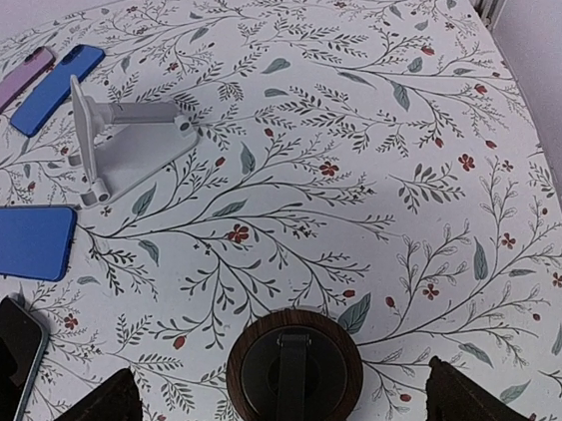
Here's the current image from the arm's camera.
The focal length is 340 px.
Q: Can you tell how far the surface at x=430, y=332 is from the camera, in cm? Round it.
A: I'd estimate 22 centimeters.
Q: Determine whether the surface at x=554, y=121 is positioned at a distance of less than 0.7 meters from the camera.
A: Yes
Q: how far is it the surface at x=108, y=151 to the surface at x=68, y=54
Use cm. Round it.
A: It comes to 21 centimeters.
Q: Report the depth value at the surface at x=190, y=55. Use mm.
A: 349 millimeters, roughly.
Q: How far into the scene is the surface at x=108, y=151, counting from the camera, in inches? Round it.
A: Approximately 12 inches.
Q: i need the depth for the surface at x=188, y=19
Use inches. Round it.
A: Depth: 15 inches.
